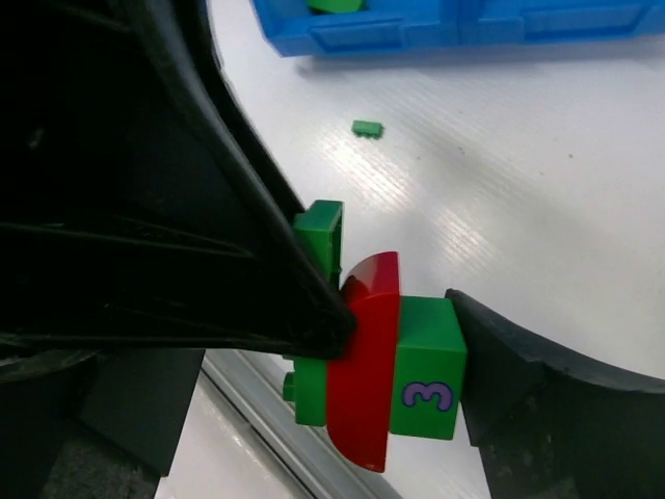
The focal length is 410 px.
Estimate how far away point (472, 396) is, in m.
0.116
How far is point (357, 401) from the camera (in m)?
0.118
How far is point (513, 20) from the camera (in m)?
0.266
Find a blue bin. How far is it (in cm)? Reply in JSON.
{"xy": [391, 25], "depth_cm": 29.3}
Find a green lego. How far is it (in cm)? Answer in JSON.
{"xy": [430, 356], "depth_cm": 11.1}
